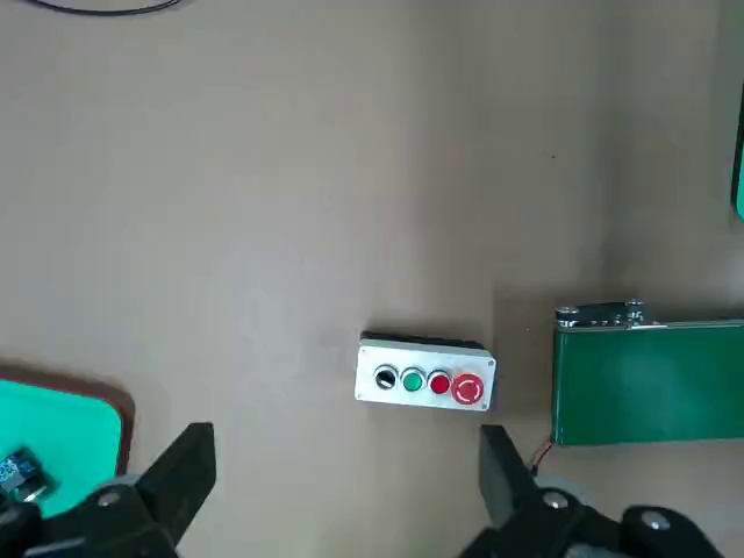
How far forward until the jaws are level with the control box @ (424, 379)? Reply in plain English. 384 millimetres in the pointing direction.
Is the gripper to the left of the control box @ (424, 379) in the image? yep
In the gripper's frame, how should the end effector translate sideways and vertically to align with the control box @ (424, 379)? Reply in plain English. The gripper should go 64 millimetres right and 113 millimetres down.
